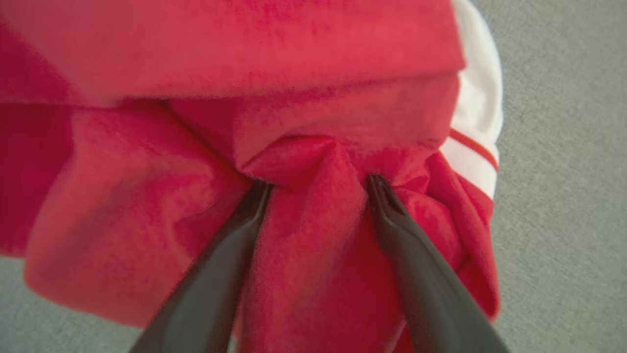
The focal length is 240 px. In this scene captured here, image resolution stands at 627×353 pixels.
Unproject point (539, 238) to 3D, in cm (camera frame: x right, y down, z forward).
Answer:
(11.7, 3.6, 11.9)

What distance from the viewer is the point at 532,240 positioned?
0.390 ft

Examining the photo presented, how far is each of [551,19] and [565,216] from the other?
11.7 centimetres

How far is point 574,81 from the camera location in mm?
131

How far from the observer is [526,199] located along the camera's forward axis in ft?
0.395

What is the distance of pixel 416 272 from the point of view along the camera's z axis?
67 mm

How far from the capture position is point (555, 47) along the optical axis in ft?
0.434

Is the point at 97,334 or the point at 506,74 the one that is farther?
the point at 506,74

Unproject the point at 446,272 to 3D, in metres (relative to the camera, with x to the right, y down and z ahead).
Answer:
(0.036, 0.028, 0.064)

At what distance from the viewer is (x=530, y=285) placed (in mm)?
117

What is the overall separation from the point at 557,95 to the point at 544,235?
0.257 feet

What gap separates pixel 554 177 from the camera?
123mm

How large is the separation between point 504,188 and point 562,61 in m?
0.087

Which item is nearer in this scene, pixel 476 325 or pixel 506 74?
pixel 476 325

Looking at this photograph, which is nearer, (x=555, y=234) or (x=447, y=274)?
(x=447, y=274)

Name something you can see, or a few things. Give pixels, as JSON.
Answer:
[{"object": "red garment", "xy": [314, 88]}]

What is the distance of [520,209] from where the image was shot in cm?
12.0
